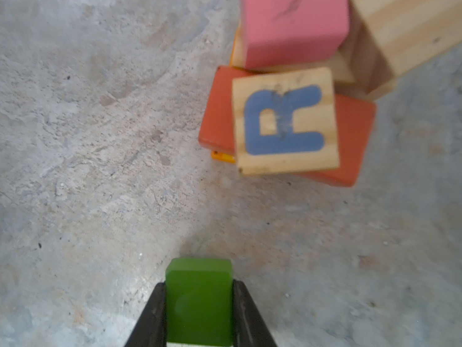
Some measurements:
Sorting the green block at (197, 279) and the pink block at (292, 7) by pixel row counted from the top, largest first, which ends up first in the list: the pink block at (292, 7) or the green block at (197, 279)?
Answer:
the green block
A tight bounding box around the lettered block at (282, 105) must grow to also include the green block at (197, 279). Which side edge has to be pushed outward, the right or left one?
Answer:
left
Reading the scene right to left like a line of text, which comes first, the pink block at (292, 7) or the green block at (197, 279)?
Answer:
the pink block
